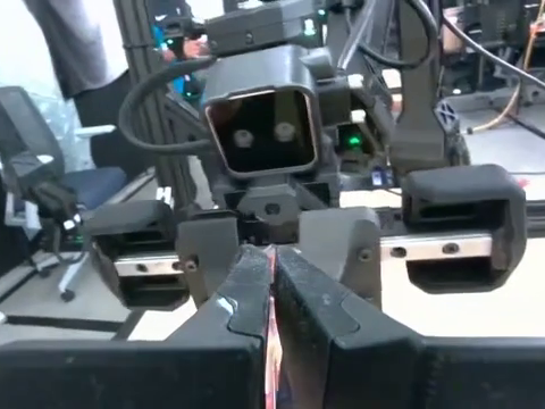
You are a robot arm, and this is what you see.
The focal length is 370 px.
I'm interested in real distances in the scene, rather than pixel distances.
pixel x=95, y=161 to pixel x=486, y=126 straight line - 3351 mm
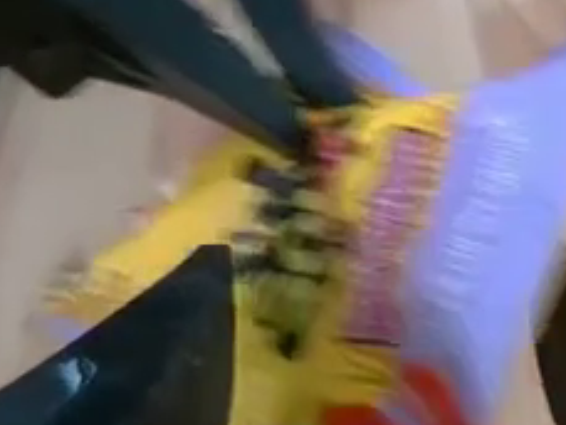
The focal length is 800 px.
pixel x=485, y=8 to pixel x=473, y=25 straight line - 10 mm
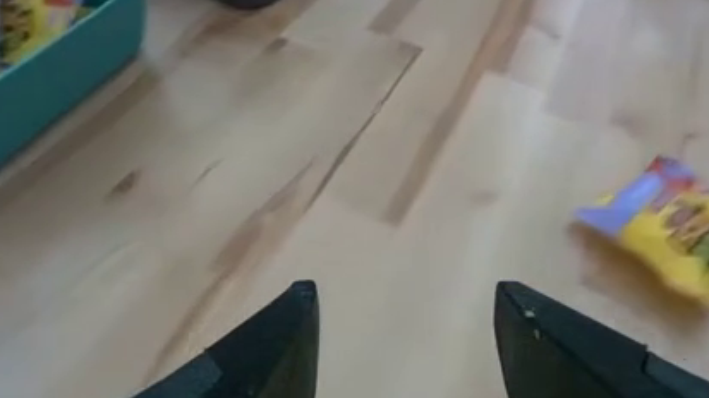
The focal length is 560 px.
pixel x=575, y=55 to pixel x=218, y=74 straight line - 249 mm
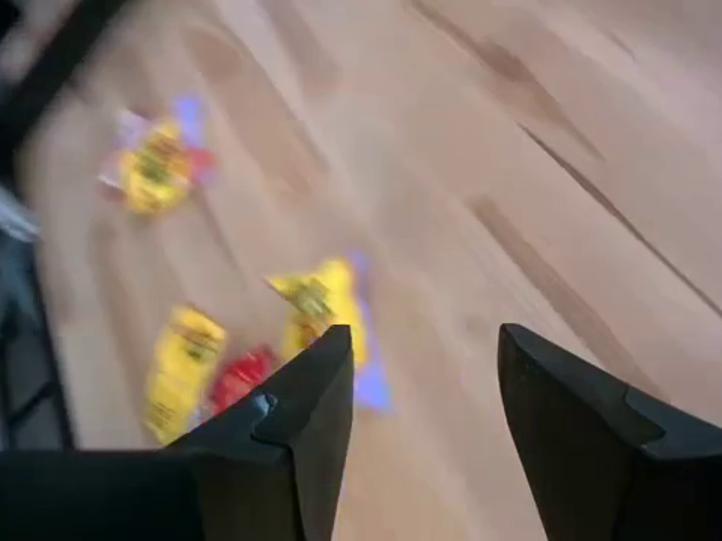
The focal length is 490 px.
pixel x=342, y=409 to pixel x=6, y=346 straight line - 2676 mm
